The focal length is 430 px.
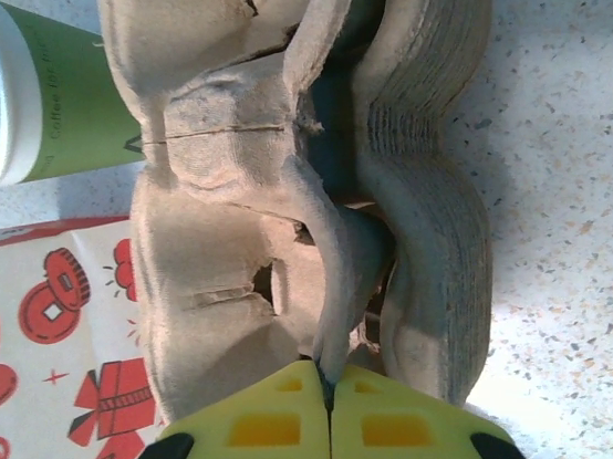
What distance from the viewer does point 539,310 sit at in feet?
0.60

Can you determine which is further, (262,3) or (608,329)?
(608,329)

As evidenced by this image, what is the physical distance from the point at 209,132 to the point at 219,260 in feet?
0.19

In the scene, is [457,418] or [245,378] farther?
[245,378]

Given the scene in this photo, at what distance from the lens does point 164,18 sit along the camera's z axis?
0.13 m

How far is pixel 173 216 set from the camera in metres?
0.14

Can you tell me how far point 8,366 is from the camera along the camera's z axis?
22.1 centimetres

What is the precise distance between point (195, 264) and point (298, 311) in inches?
1.56

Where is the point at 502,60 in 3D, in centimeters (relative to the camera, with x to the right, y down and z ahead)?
(8.1, -7.0, 17.4)

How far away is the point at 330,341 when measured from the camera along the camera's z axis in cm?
8.2

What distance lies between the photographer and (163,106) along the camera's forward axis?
128mm

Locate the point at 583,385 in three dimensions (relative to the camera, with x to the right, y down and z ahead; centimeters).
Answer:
(11.9, 6.7, 18.0)

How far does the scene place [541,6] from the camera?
6.46 inches

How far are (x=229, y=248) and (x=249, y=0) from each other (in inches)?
3.35

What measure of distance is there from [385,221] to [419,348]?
0.03m

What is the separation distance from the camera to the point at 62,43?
195mm

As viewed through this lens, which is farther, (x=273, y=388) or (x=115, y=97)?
(x=115, y=97)

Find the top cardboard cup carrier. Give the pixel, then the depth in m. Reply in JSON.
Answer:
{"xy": [246, 233], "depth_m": 0.154}
